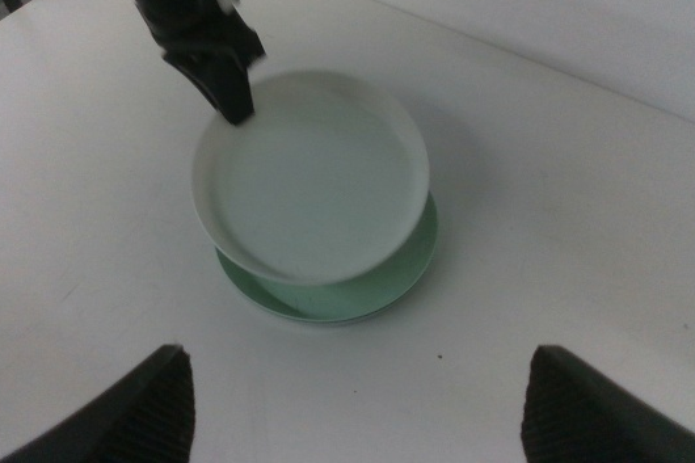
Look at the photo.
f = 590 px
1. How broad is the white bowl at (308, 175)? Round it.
19 cm.
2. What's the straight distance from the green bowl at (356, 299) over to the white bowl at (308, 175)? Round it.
11 cm.
